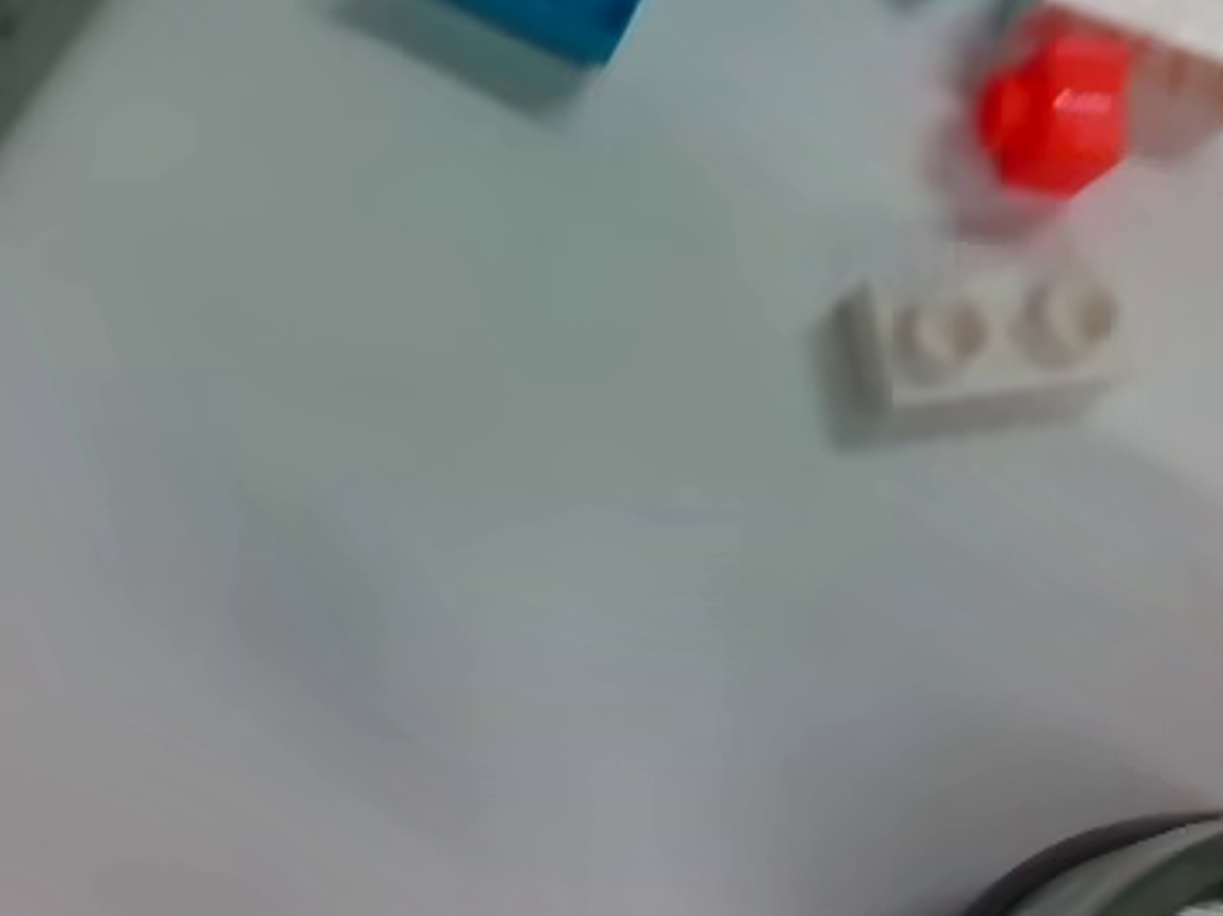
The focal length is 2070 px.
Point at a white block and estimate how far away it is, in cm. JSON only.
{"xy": [1006, 345], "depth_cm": 24.9}
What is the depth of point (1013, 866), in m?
0.241
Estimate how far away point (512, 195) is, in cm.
25.8
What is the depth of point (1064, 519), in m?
0.253
